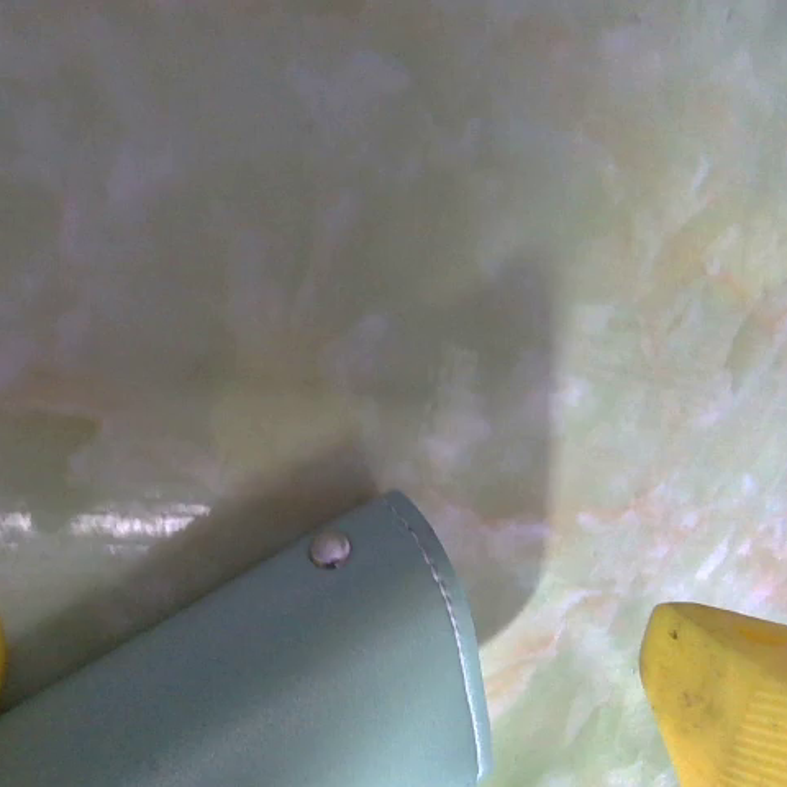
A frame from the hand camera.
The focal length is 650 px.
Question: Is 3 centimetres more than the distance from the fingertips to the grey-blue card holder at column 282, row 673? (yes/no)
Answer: Yes

